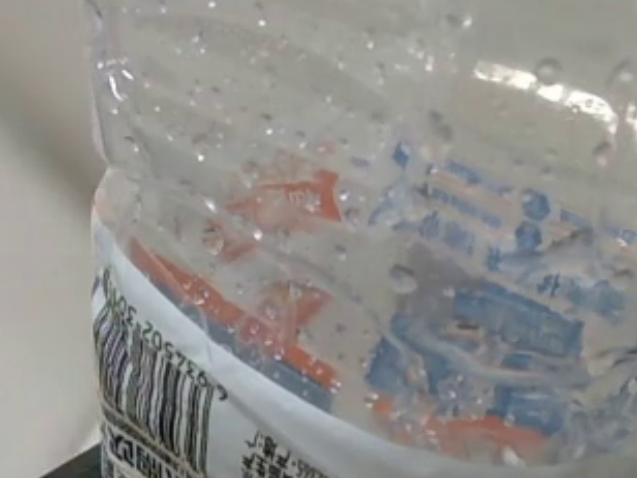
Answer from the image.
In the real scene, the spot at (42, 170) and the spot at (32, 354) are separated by 21.3 cm, point to point.
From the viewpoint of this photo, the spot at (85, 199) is 102.0 cm away.
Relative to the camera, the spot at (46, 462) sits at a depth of 93.5 cm.
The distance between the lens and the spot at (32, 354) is 94.3 cm.
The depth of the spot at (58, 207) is 99.4 cm.
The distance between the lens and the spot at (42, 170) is 98.7 cm.
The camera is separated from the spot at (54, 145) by 100.2 cm.
